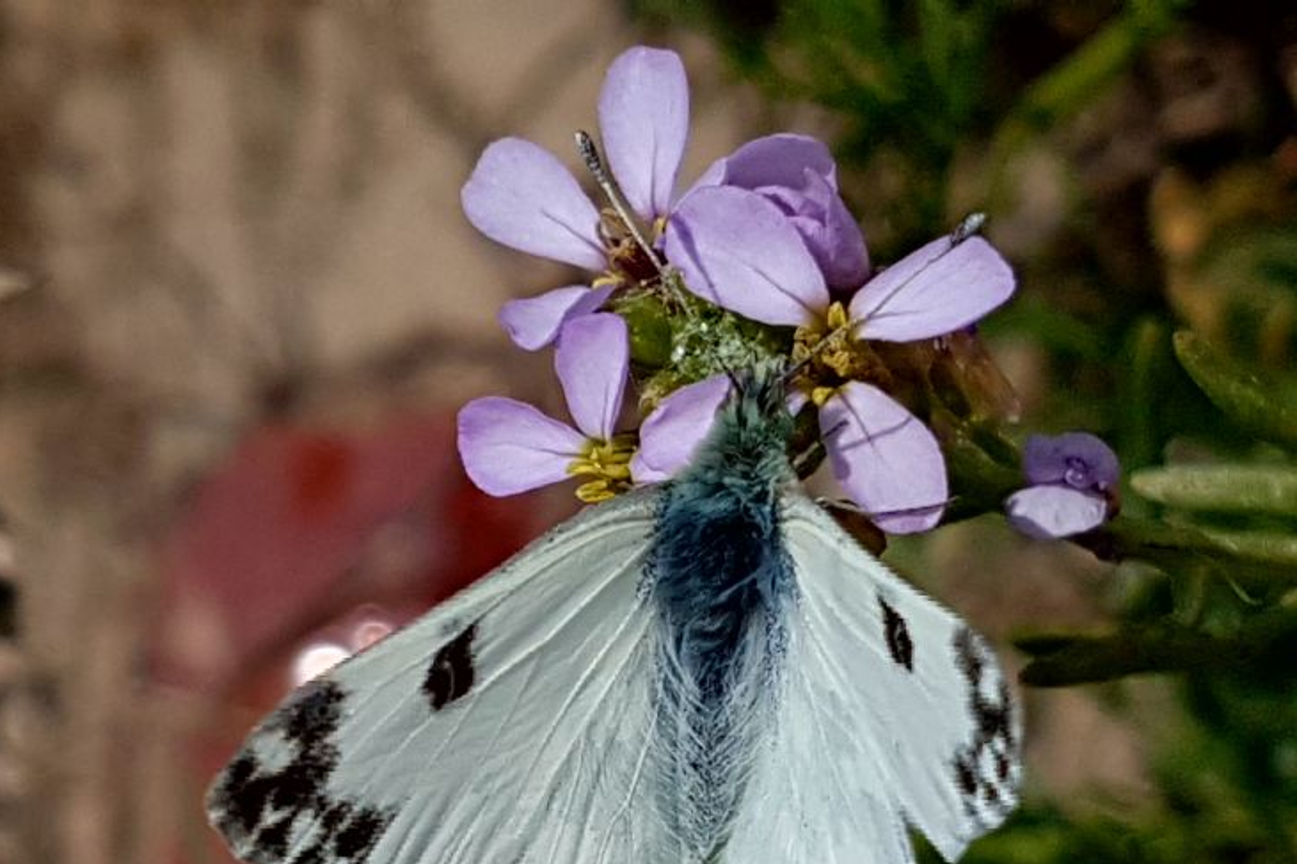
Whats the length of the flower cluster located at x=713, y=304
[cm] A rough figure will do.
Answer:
3 cm
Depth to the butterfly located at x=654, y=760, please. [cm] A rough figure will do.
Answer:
14 cm
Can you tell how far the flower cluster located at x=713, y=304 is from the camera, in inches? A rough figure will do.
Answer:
5 in
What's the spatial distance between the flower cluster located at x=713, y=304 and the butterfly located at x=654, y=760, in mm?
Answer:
26 mm
